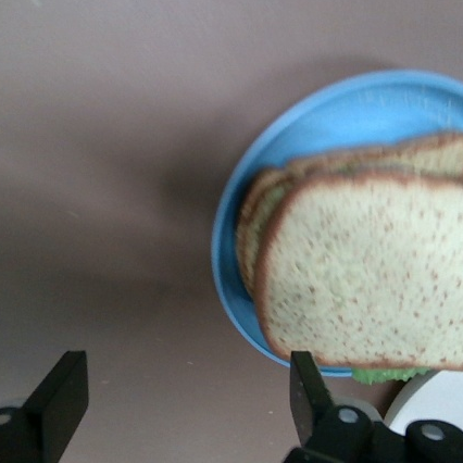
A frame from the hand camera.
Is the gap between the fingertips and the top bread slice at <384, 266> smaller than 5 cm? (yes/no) No
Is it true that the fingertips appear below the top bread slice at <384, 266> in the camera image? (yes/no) Yes
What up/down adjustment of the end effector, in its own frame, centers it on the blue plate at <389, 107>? 11.1 cm up
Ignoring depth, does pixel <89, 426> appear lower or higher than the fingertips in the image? Lower
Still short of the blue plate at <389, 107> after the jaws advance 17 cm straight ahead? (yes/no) No
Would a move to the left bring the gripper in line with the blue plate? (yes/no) No
